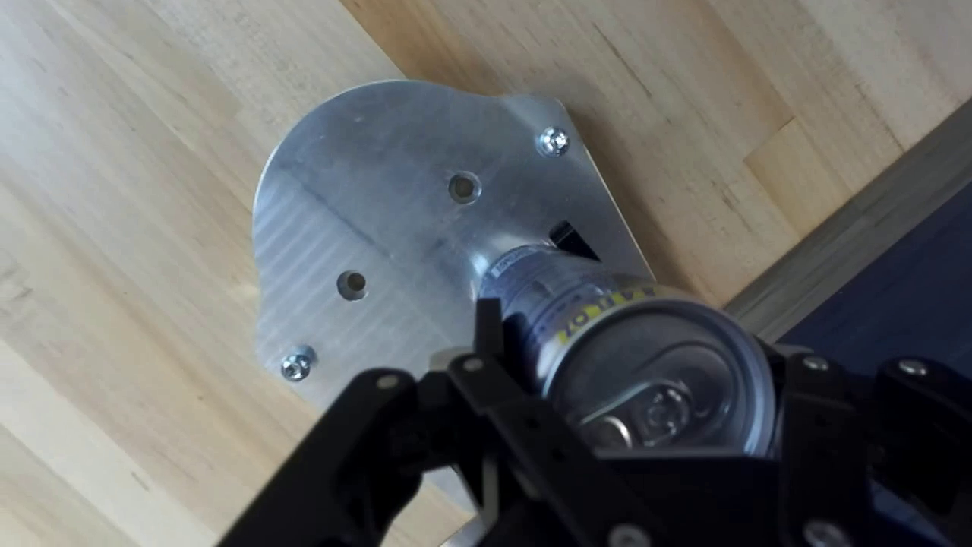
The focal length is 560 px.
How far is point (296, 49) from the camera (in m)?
0.271
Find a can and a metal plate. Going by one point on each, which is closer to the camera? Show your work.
Can: pixel (646, 365), depth: about 13.4 cm
Metal plate: pixel (359, 213), depth: about 25.8 cm
Comparison: 13.4 < 25.8
Closer: can
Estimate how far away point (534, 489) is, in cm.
8.3
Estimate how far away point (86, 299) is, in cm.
27.9
